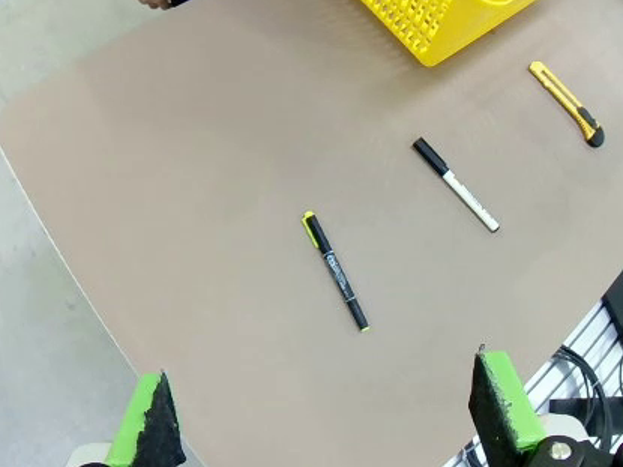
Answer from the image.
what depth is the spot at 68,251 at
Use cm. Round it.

51 cm

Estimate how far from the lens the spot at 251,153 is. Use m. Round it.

0.57 m

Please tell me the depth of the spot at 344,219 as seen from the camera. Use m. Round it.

0.57 m

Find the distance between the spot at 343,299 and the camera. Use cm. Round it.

55 cm

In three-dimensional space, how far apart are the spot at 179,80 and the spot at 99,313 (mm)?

270 mm

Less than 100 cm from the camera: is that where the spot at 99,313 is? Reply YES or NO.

YES

